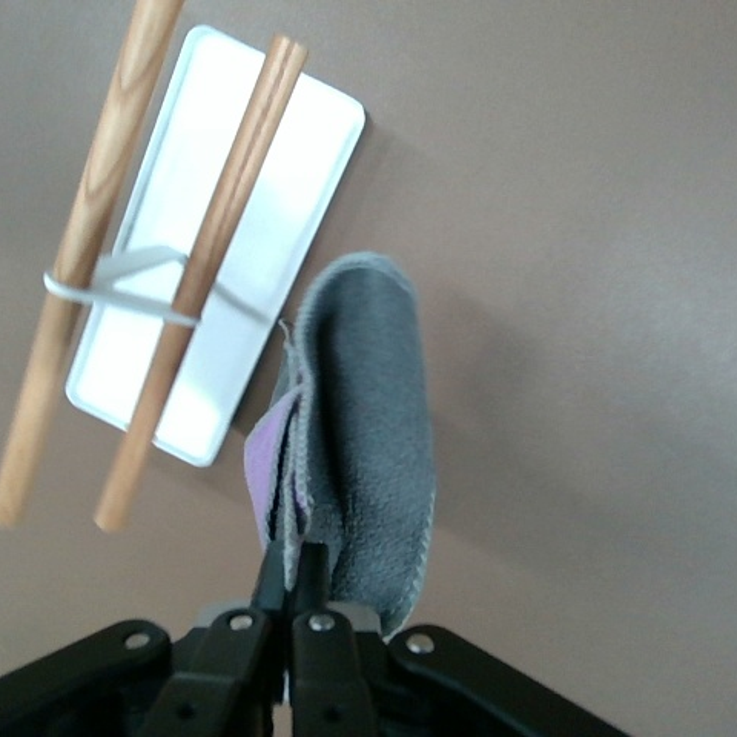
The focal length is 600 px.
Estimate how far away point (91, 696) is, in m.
0.099
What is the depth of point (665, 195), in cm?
31.6
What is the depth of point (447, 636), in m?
0.114
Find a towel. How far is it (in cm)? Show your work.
Position in the image: (337, 456)
Endpoints: (245, 456), (430, 438)
Apparent size = sqrt((430 - 245)**2 + (456 - 438)**2) = 186 px
True size ~ 5.8 cm
Distance from the camera = focal length * true size / apparent size = 600 * 5.8 / 186 = 18.7 cm
